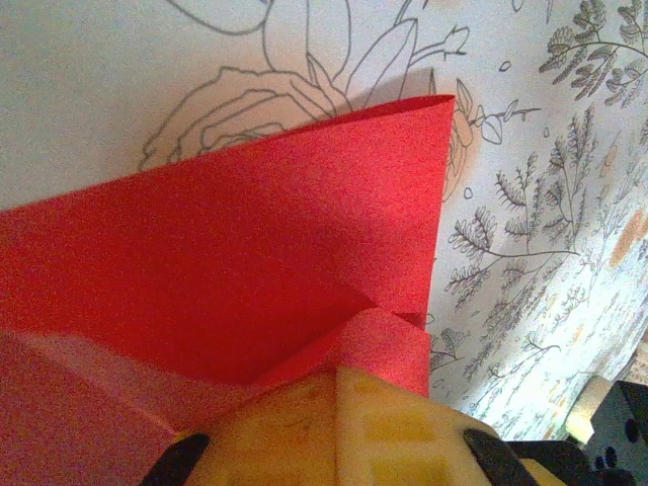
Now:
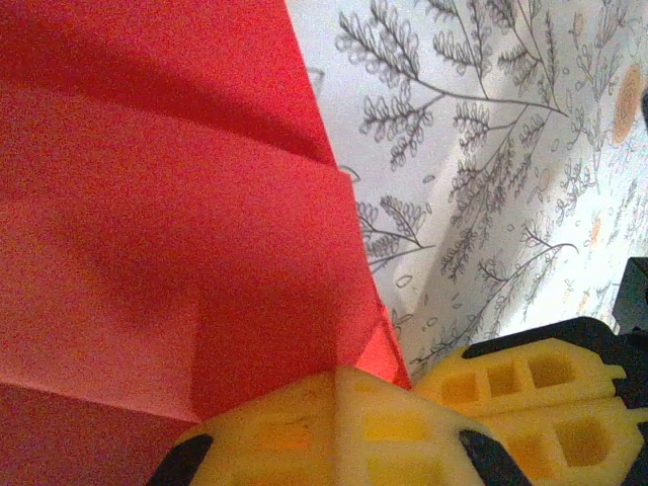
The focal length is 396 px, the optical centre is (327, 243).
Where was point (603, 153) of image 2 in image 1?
[599, 276]
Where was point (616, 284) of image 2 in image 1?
[583, 372]
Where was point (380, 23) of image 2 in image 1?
[477, 221]
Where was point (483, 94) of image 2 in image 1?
[526, 252]
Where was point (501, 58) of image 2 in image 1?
[545, 226]
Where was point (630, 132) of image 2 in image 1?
[624, 257]
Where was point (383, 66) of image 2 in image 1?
[471, 247]
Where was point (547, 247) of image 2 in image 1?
[538, 350]
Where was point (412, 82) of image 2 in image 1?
[485, 253]
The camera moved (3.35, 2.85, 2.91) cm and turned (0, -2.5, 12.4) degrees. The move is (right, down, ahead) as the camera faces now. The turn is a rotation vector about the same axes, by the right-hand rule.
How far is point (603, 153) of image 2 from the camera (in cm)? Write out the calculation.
In image 1: (599, 276)
Lens distortion: small
With the camera's turn undone = (599, 276) rotated by (0, 2.5, -12.4) degrees = (626, 214)
Disparity in y = 214 - 153 = 61 px
Pixels from centre = 214 - 243 = -29 px
Depth = (focal length * move down - pixels from centre * move ahead) / disparity = (396 * 2.85 - (-29) * 2.91) / 61 = (1128.6 - (-84.39)) / 61 = 1212.99 / 61 = 19.9 cm
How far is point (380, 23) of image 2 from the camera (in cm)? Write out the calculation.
In image 1: (477, 221)
Lens distortion: small
With the camera's turn undone = (477, 221) rotated by (0, 2.5, -12.4) degrees = (489, 186)
Disparity in y = 186 - 23 = 163 px
Pixels from centre = 186 - 243 = -57 px
Depth = (focal length * move down - pixels from centre * move ahead) / disparity = (396 * 2.85 - (-57) * 2.91) / 163 = (1128.6 - (-165.87)) / 163 = 1294.47 / 163 = 7.9 cm
